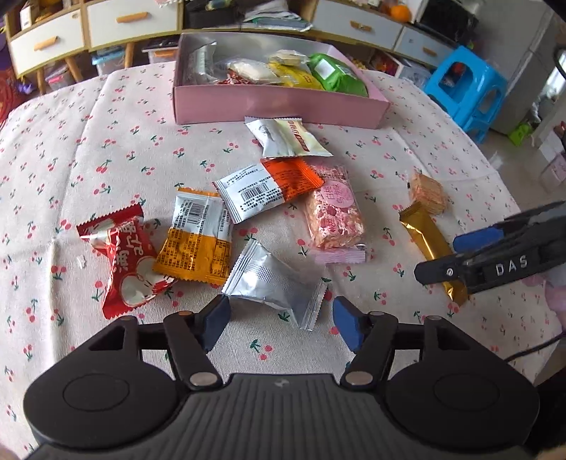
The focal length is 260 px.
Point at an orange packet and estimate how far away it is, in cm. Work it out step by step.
Location: (195, 241)
Opposite edges: (167, 232), (231, 241)
Size in pixels = sqrt((231 - 167)**2 + (241 - 232)**2) = 65 px
Physical size ~ 4.3 cm
Distance = focal length * physical size / size in pixels = 260 * 4.3 / 65 = 17.2 cm
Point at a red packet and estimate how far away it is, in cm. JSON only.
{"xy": [124, 261], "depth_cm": 13.6}
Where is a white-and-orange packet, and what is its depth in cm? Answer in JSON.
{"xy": [269, 191], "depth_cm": 18.9}
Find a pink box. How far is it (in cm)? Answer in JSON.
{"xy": [276, 106], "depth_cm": 24.8}
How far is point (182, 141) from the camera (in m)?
0.22
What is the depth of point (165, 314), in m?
0.15
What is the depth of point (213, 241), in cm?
16.8
